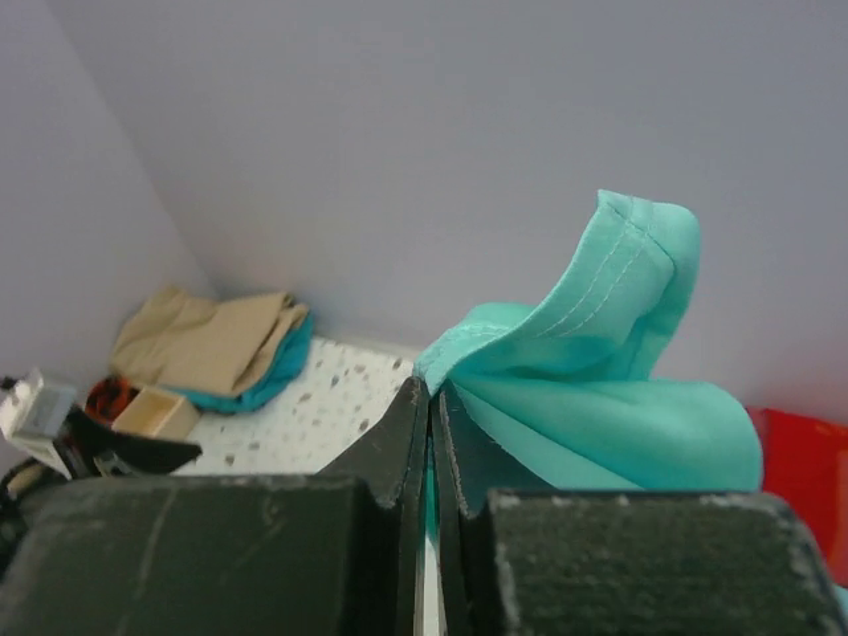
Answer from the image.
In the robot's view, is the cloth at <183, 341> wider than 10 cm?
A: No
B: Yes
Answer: B
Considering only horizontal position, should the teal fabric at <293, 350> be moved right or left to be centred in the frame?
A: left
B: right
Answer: B
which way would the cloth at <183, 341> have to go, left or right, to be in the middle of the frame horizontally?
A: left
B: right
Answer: B
